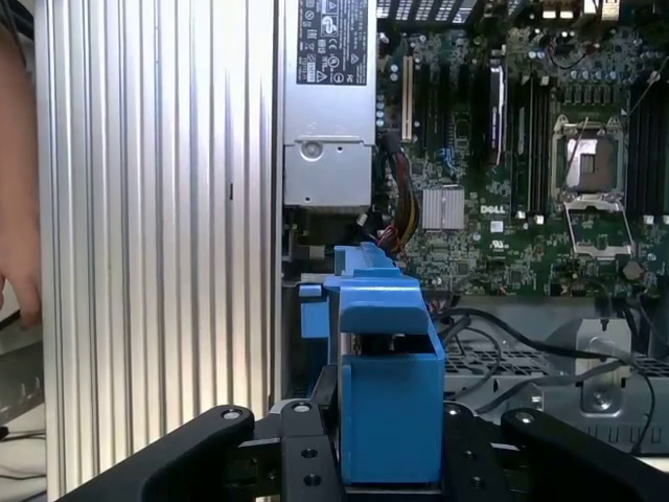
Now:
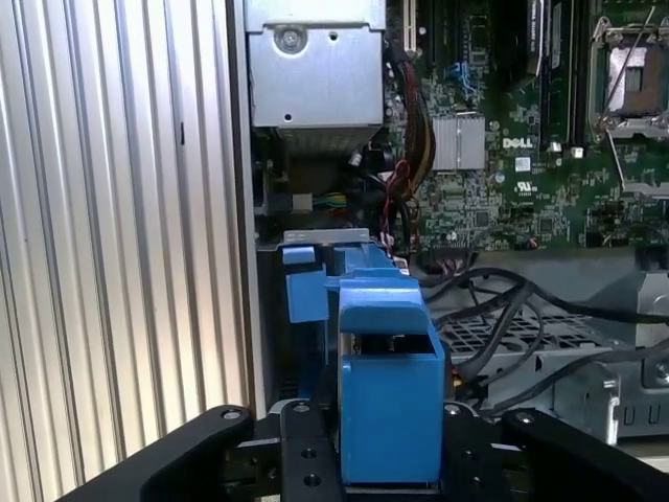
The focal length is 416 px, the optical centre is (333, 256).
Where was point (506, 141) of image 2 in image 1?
[483, 208]
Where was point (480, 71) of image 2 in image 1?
[462, 153]
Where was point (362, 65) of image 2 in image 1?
[358, 166]
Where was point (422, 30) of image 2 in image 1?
[417, 124]
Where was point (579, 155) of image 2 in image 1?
[540, 221]
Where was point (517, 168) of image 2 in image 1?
[492, 230]
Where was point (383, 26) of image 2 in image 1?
[373, 142]
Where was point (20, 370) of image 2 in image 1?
[93, 369]
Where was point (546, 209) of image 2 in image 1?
[515, 263]
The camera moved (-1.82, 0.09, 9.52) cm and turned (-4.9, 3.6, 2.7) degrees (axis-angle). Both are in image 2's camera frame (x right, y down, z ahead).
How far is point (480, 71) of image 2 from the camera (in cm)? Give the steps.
Match in image 1: (462, 153)
Lens distortion: small
Without the rotation = (462, 153) rotated by (4.9, -3.6, -2.7) degrees = (431, 111)
Disparity in x = 431 - 480 = -49 px
Pixels from centre = 431 - 333 = 98 px
Depth = (focal length · move right - pixels from centre · move ahead) / disparity = (416 · (-1.82) - 98 · 9.52) / (-49) = (-757.12 - 932.96) / (-49) = -1690.08 / (-49) = 34.5 cm
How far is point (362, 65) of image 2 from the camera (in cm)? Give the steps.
Match in image 1: (358, 166)
Lens distortion: small
Without the rotation = (358, 166) rotated by (4.9, -3.6, -2.7) degrees = (327, 128)
Disparity in y = 128 - 65 = 63 px
Pixels from centre = 128 - 256 = -128 px
Depth = (focal length · move down - pixels from centre · move ahead) / disparity = (416 · 0.09 - (-128) · 9.52) / 63 = (37.44 - (-1218.56)) / 63 = 1256 / 63 = 19.9 cm
